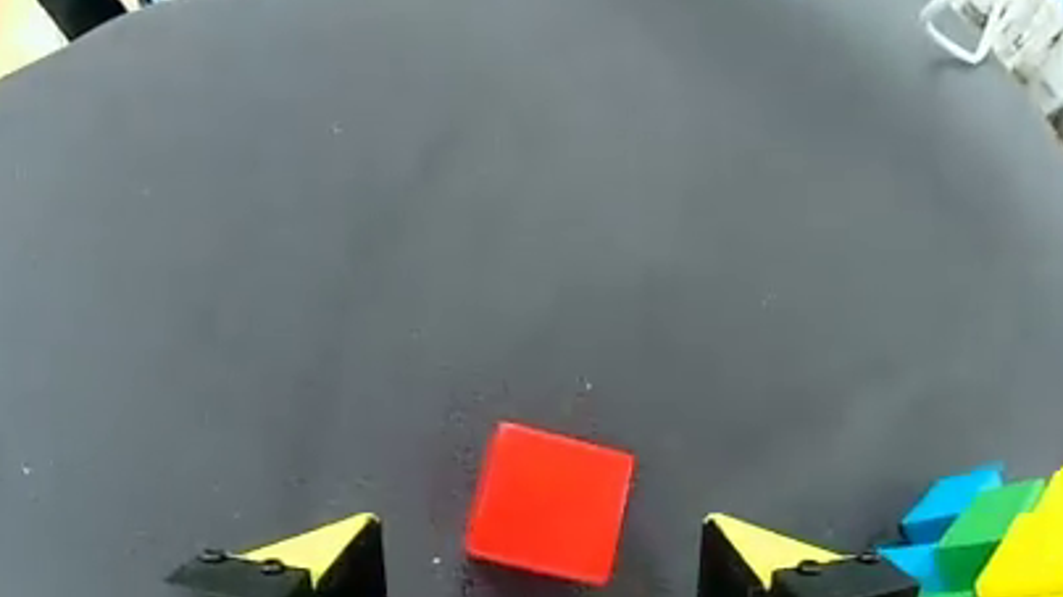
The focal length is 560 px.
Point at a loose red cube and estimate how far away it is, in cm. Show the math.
Location: (551, 506)
Endpoints: (477, 487), (621, 521)
Span in the image = √((621 − 477)² + (521 − 487)²) = 148 px
True span ≈ 3.1 cm
Depth = focal length × true span / span in the image = 560 × 3.1 / 148 = 11.7 cm
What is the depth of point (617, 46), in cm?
21.6
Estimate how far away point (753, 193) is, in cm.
19.9
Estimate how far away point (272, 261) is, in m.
0.145
